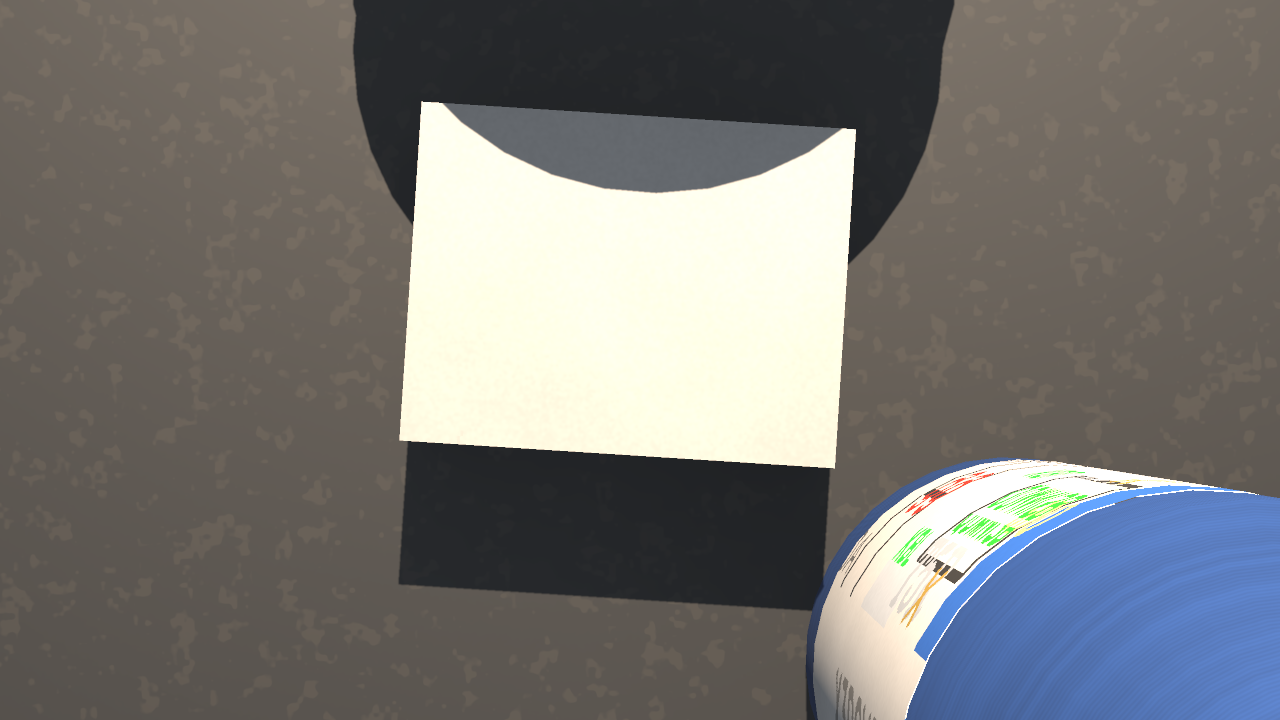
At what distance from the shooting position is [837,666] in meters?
0.28

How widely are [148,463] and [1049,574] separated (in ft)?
0.57

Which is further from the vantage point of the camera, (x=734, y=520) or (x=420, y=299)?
(x=734, y=520)

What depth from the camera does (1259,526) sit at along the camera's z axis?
19.1 cm

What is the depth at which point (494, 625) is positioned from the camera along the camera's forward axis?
329 millimetres

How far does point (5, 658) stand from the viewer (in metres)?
0.33

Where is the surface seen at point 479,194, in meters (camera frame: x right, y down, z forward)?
(-0.022, -0.023, 0.301)

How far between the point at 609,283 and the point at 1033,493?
0.08 m

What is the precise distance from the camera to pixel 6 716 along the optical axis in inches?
12.93

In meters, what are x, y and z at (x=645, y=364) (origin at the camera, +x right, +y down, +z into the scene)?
(0.001, 0.001, 0.301)

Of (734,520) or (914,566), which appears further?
(734,520)

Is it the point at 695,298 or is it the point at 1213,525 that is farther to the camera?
the point at 695,298

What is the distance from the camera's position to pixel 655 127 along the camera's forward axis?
0.30 metres

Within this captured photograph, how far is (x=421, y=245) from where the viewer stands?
0.30 metres

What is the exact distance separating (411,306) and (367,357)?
0.03m

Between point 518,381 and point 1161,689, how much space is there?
141 millimetres

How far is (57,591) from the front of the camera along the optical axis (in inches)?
12.94

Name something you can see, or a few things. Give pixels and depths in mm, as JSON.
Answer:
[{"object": "block", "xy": [627, 285], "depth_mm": 301}]
